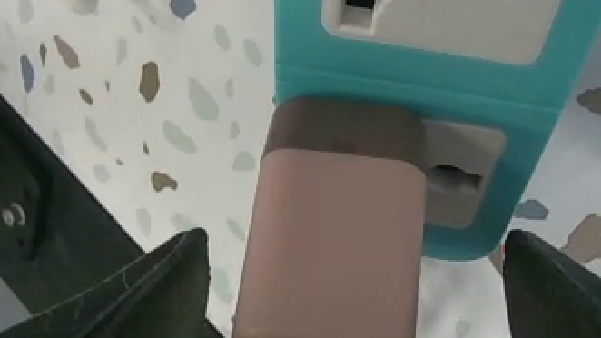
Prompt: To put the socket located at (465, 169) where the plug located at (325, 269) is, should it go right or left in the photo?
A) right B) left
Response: B) left

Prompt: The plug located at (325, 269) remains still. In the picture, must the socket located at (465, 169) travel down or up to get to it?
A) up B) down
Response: B) down

